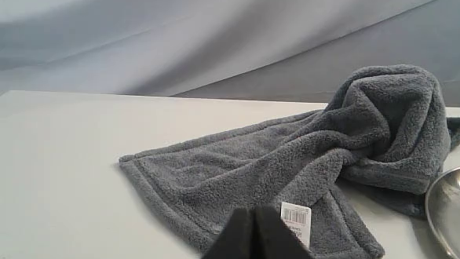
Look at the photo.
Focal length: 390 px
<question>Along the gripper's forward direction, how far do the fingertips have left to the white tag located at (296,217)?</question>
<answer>9.9 inches</answer>
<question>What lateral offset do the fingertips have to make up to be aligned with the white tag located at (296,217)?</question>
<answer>right by 1.8 inches</answer>
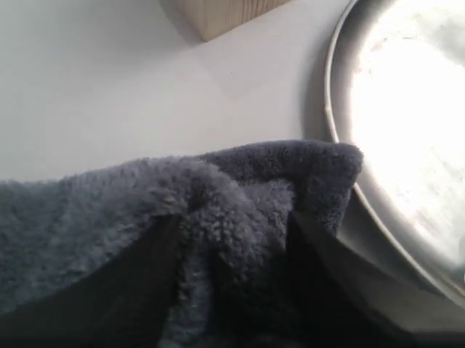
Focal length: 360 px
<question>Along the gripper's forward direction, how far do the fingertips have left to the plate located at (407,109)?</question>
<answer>4.4 inches</answer>
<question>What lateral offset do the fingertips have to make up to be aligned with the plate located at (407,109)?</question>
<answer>right by 4.1 inches</answer>
